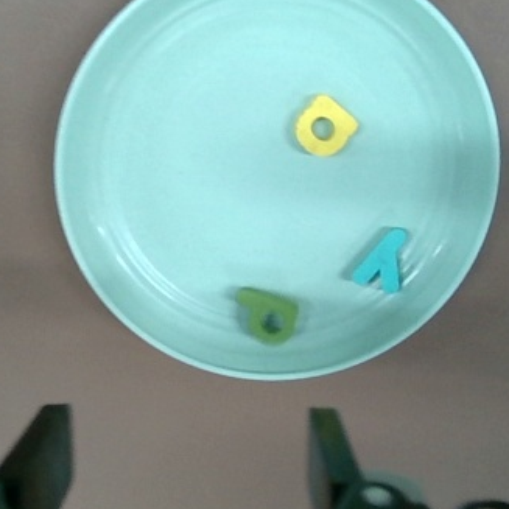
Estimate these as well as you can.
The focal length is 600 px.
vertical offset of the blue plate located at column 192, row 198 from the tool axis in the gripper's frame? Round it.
0.05 m up

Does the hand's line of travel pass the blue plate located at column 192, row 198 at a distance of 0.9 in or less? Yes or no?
no

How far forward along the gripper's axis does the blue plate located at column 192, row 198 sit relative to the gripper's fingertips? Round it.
approximately 0.14 m

